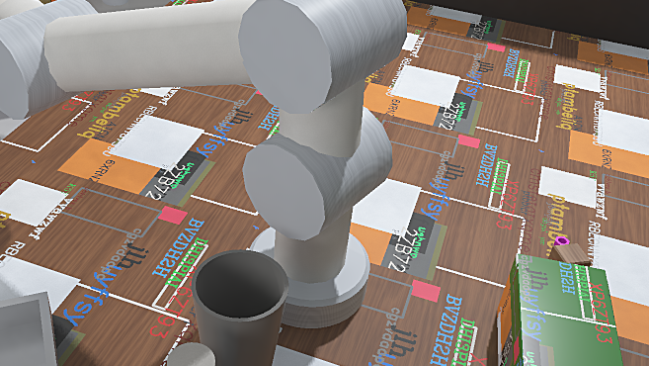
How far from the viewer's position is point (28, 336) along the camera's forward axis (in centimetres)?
58.7

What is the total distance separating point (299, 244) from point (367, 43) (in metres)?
0.186

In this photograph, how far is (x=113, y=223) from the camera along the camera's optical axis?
705 millimetres

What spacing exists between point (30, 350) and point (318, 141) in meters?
0.288

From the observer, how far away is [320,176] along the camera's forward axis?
526 millimetres

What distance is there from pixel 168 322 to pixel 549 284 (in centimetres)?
31.7

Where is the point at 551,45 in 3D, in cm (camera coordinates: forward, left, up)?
(108.3, -33.5, 20.2)

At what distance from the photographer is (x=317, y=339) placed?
24.30 inches

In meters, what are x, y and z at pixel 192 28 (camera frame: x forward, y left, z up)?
(0.522, 0.096, 0.113)

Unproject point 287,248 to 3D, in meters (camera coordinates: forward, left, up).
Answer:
(0.604, 0.030, -0.055)

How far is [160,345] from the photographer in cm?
59.7

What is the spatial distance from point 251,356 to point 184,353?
69 millimetres

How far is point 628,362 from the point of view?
2.069 ft

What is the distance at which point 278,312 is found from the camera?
49.8 centimetres

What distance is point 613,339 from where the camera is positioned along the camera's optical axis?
554 mm

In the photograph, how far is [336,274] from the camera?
24.70 inches
